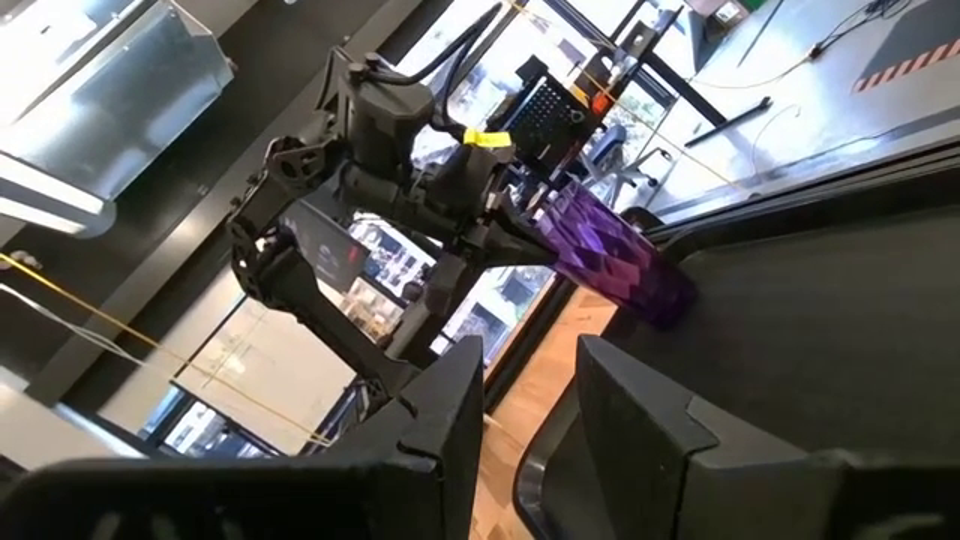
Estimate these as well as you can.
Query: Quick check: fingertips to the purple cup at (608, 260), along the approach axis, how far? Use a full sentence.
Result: The fingertips would draw level with the purple cup at (608, 260) after a forward move of 344 millimetres.
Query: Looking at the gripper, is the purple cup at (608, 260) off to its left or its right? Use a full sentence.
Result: Compared with the jaws, the purple cup at (608, 260) is off to the right.
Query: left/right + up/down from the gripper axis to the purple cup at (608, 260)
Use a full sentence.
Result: To line the gripper up with the purple cup at (608, 260) in its own frame, it should move 102 millimetres to the right and 98 millimetres down.
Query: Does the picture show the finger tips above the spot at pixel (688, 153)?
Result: No.
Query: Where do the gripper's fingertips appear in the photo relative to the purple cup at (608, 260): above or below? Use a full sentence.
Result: The gripper's fingertips appear below the purple cup at (608, 260) in the photo.
